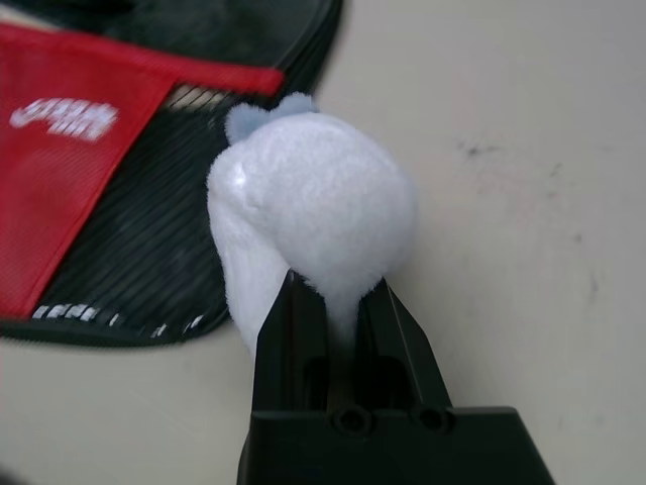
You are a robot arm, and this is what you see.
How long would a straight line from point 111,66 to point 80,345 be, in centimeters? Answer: Going straight from point 111,66 to point 80,345 covers 13.9 centimeters.
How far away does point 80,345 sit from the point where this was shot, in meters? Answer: The distance between the lens and point 80,345 is 0.166 meters.
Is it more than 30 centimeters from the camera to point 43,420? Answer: no
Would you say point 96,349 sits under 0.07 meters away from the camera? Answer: no
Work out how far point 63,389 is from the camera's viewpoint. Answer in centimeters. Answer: Point 63,389 lies at roughly 16.2 centimeters from the camera.
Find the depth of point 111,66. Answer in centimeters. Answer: Point 111,66 appears at a camera distance of 20.3 centimeters.
